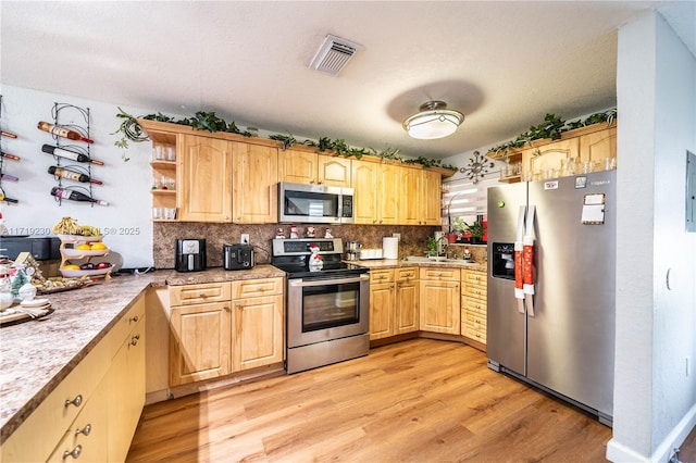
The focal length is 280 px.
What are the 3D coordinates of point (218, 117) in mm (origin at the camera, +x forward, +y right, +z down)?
(2781, -1293, -1131)

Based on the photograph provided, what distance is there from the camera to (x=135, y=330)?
1789mm

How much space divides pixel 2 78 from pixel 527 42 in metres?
3.87

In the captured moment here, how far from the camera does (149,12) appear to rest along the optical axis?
5.02 ft

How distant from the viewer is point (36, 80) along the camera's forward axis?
222 centimetres

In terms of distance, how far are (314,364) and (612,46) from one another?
11.0 ft

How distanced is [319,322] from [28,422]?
221 centimetres

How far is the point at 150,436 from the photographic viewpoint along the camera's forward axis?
5.96 ft

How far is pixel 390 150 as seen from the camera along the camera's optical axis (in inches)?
158

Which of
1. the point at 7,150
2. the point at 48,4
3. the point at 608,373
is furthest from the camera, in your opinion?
the point at 7,150

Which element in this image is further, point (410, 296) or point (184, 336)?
point (410, 296)

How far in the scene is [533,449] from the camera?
5.67 ft

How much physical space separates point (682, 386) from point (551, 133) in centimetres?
214

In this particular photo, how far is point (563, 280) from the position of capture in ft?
7.02

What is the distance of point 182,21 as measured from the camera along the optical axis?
159cm

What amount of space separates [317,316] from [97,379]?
1.80 meters

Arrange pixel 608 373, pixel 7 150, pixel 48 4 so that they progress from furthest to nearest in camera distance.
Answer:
pixel 7 150, pixel 608 373, pixel 48 4

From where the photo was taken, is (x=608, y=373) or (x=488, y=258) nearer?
(x=608, y=373)

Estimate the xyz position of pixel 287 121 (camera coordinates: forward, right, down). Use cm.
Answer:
(301, -65, -119)

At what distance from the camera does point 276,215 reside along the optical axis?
302cm

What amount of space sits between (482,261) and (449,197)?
1.15 metres

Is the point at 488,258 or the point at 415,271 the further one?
the point at 415,271

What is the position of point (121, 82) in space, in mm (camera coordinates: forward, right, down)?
(2234, -1812, -1195)
